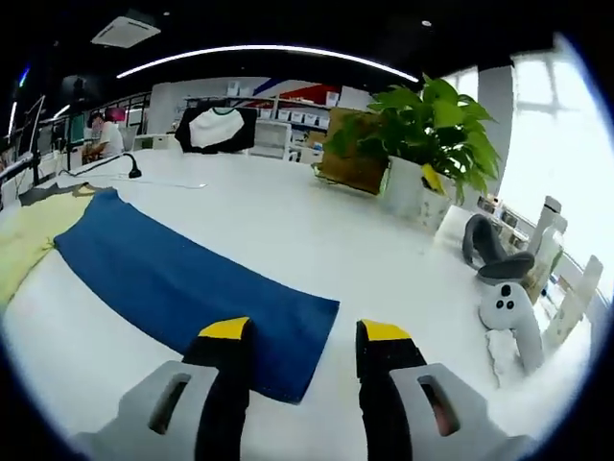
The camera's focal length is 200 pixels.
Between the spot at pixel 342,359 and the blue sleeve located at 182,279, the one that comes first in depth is the spot at pixel 342,359.
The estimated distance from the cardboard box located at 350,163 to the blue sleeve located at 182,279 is 578 mm.
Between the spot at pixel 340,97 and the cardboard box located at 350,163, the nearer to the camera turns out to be the cardboard box located at 350,163.
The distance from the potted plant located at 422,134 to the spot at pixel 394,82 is 4575 mm.
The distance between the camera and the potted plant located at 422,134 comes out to 337 mm.
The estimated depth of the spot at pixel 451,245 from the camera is 347 mm.
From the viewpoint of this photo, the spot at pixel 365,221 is 354 mm away.
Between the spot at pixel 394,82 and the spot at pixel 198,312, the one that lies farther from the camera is the spot at pixel 394,82.
